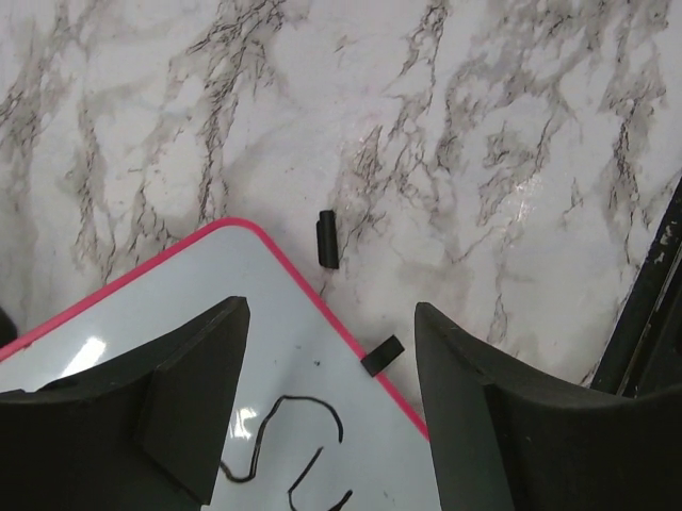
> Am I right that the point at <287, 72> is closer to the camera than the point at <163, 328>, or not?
no
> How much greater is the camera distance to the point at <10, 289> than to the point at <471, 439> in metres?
0.235 m
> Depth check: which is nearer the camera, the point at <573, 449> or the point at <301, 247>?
the point at <573, 449>
